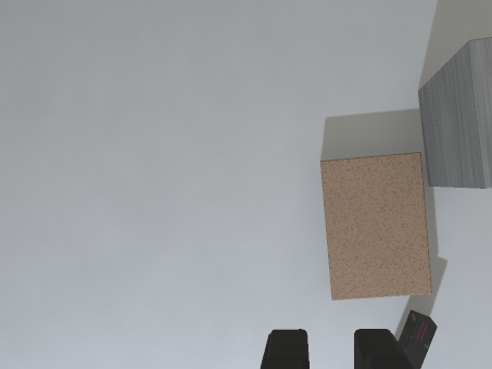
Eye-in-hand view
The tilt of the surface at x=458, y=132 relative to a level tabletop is 90°.
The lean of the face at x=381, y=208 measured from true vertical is 90°.
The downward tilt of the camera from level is 81°.
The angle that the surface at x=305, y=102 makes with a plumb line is 90°.
